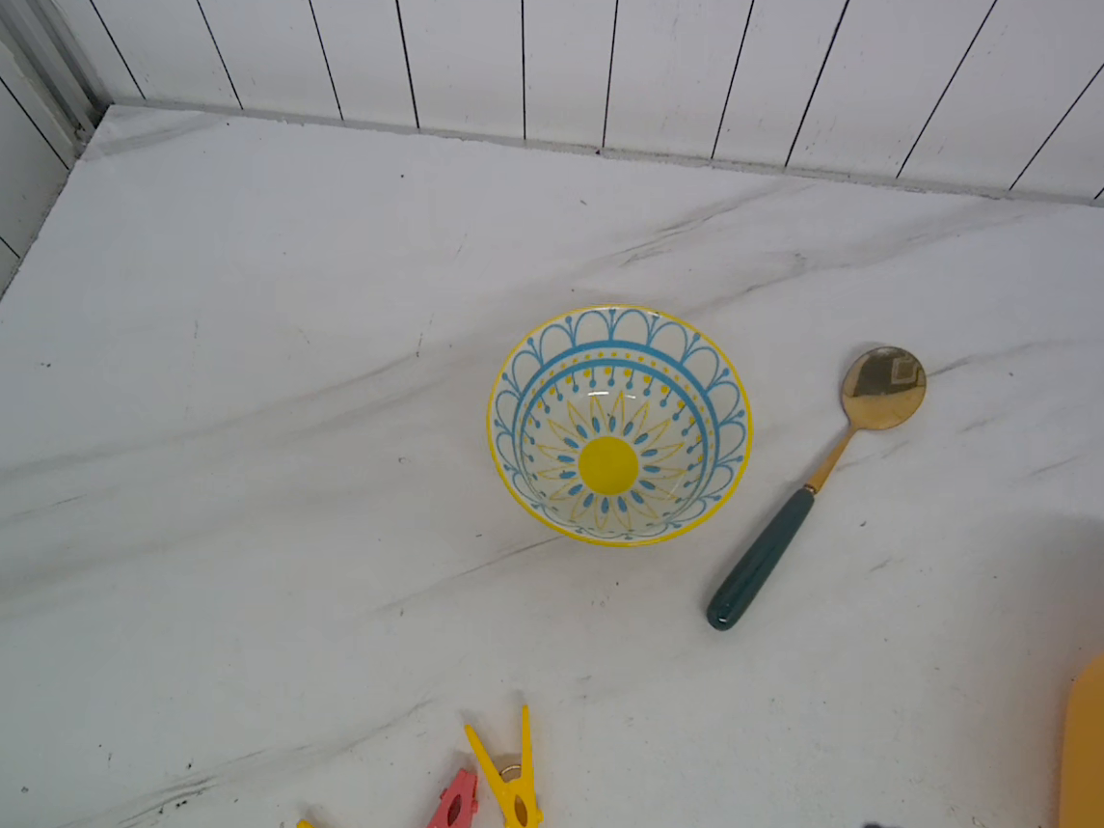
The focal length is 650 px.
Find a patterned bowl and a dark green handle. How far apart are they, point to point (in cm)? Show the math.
Patterned bowl: pixel (617, 419), depth ≈ 34.6 cm
Dark green handle: pixel (765, 551), depth ≈ 31.5 cm
Offset in the image plane ≈ 9.1 cm
Depth offset = 34.6 - 31.5 = 3.1 cm
Distance = √(offset in the image plane² + depth offset²) = √(9.1² + 3.1²) = 9.6 cm
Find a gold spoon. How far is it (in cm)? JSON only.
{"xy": [887, 382], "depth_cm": 34.6}
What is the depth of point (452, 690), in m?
0.300
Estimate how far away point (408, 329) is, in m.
0.377
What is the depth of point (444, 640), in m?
0.309
